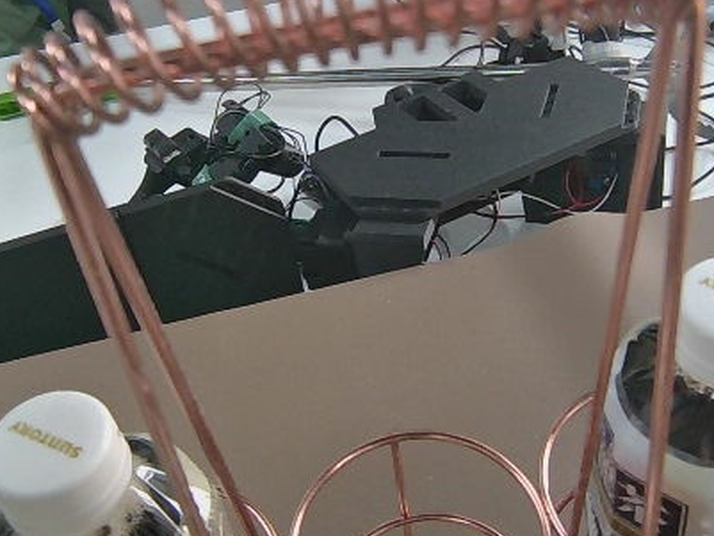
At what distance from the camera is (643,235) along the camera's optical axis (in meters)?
0.53

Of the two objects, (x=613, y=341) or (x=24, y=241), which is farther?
(x=24, y=241)

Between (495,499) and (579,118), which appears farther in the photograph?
(579,118)

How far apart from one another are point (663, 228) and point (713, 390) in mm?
350

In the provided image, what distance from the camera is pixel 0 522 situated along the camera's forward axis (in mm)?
219

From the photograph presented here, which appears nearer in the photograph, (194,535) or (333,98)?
(194,535)

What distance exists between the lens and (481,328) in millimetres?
491

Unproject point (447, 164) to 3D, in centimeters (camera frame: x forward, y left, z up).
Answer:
(57.4, -6.3, 7.2)

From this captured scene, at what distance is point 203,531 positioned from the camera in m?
0.15

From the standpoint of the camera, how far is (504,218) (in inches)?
27.15

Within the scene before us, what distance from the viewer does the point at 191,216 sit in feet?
1.83

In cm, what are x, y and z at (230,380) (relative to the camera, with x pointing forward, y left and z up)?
(48.7, 7.3, -6.5)

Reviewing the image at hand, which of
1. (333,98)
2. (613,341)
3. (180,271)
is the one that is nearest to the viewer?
(613,341)

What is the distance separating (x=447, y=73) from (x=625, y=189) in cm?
23.6

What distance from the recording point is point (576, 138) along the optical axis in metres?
0.57

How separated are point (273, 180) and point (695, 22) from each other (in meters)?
0.64

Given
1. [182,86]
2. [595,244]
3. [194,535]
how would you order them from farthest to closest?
[595,244], [194,535], [182,86]

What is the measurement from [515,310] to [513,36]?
40.6cm

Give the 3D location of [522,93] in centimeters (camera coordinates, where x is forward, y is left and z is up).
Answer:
(63.6, -12.9, 13.6)

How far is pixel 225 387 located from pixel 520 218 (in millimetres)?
320

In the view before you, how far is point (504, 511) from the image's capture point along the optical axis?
40.4cm

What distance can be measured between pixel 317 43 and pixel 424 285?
1.373 ft

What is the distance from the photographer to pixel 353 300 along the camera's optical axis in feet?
1.71
